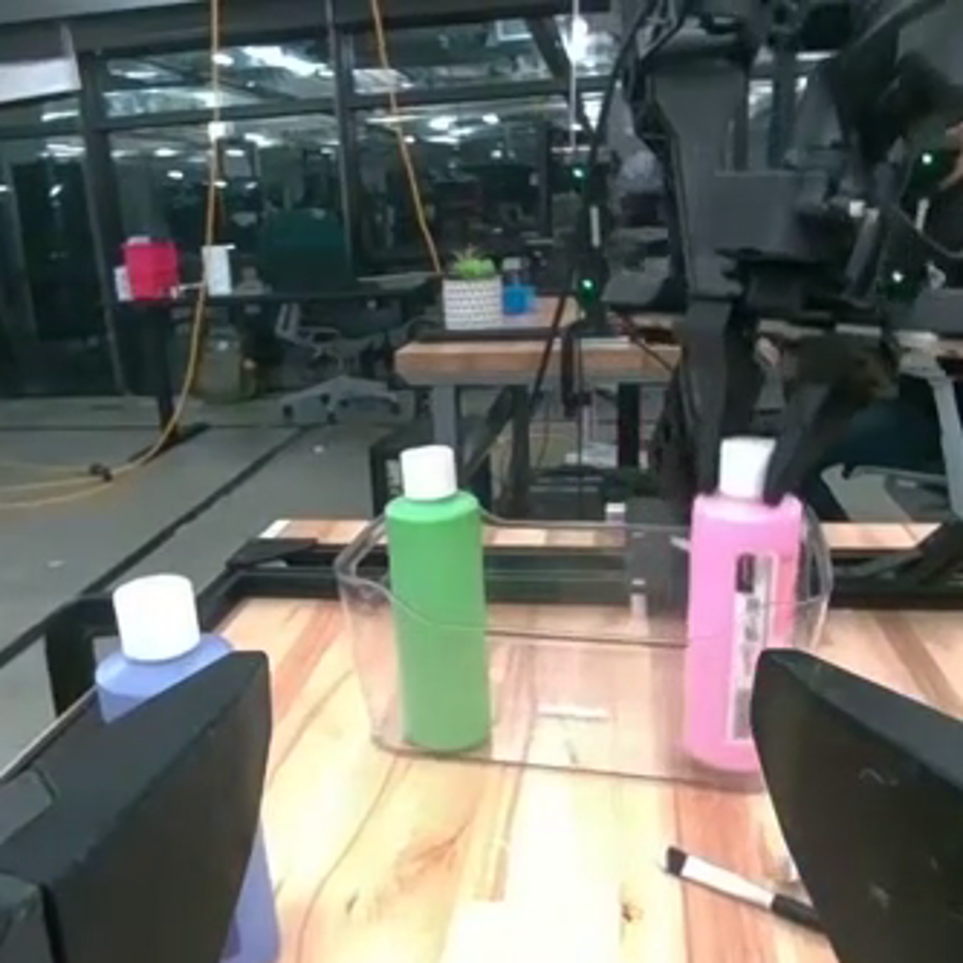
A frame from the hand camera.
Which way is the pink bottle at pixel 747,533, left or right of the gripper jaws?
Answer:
right
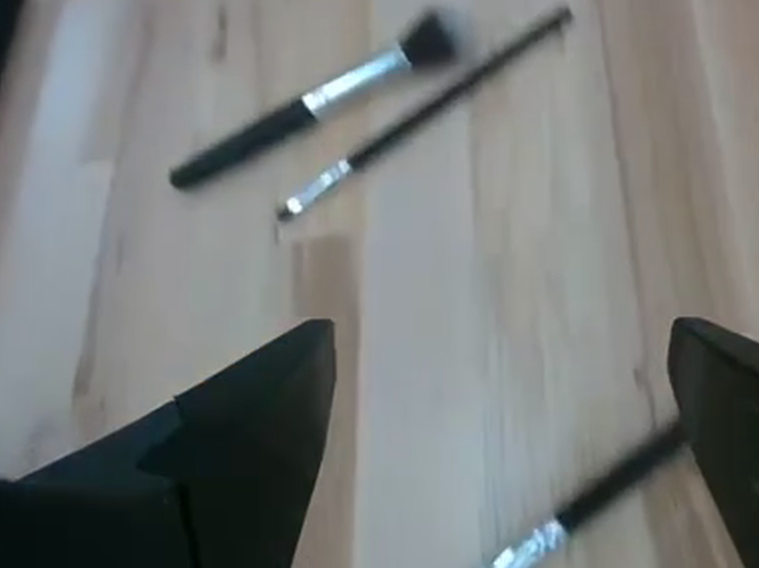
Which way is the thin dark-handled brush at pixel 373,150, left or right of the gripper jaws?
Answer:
left
